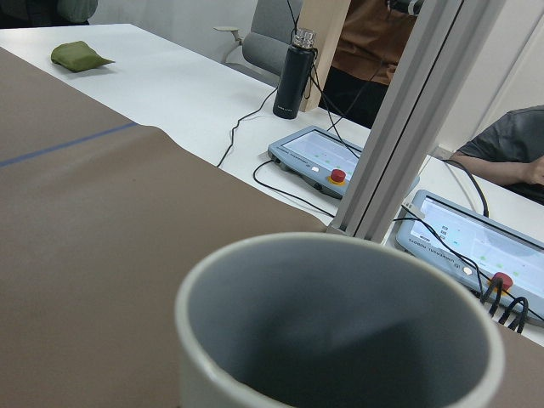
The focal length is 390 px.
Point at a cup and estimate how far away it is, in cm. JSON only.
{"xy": [293, 319], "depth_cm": 15.5}
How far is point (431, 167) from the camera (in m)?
1.031
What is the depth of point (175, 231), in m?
0.455
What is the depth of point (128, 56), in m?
1.196
